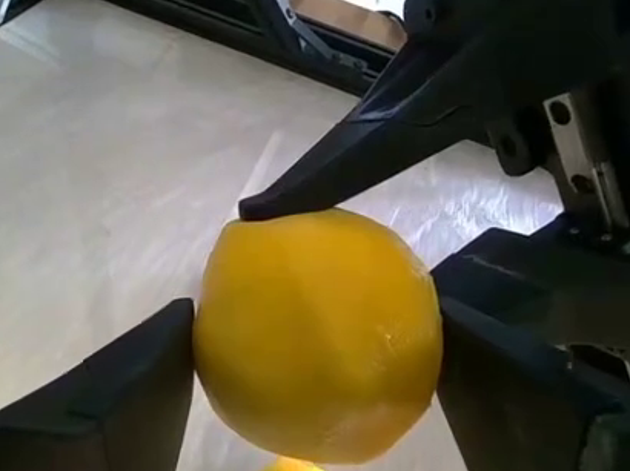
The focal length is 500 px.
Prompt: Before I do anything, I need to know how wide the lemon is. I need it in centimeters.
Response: 4.6

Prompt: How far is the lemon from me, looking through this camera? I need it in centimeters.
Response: 9.1

